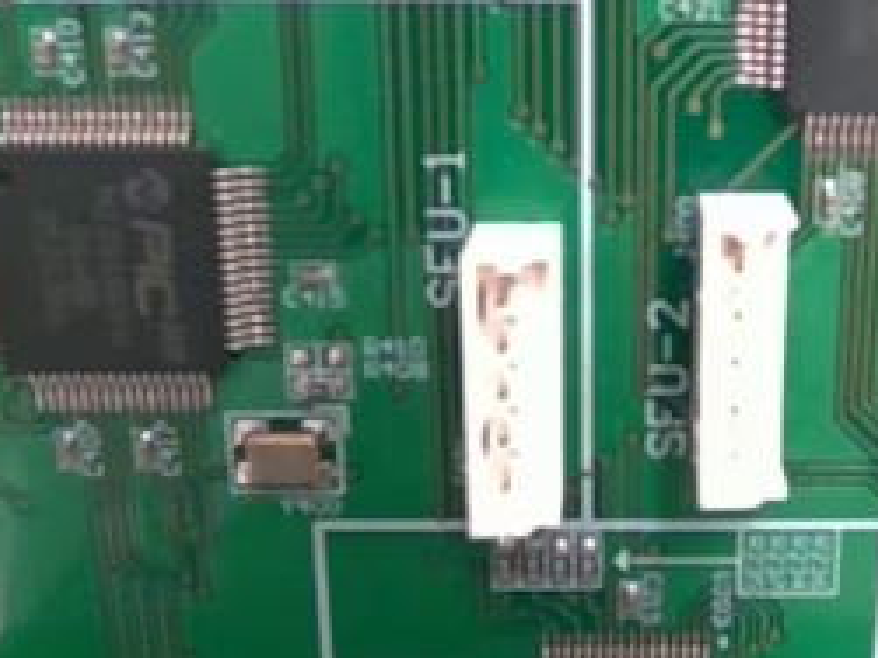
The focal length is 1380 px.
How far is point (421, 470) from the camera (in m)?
0.062
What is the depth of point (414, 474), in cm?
6.2
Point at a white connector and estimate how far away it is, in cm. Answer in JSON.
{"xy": [739, 253], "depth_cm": 5.7}
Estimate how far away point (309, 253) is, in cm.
5.9
